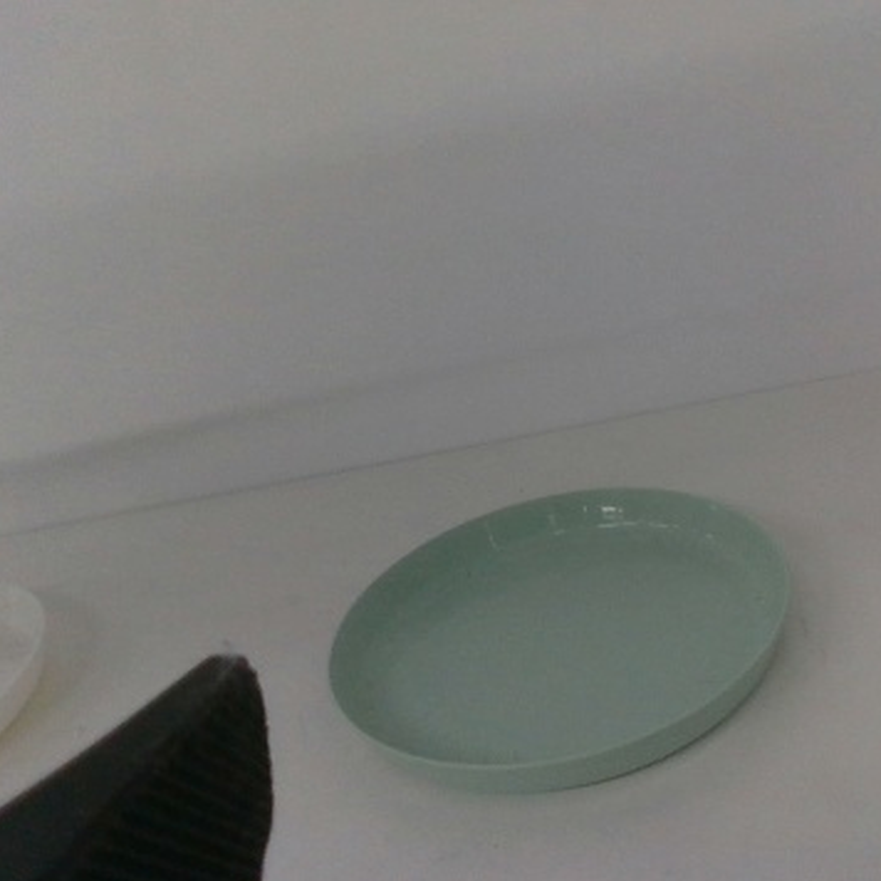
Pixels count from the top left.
### how far do I still have to push forward to be even with the mint green bowl at column 560, row 634
(Unit: centimetres) Roughly is fine.
30 cm.

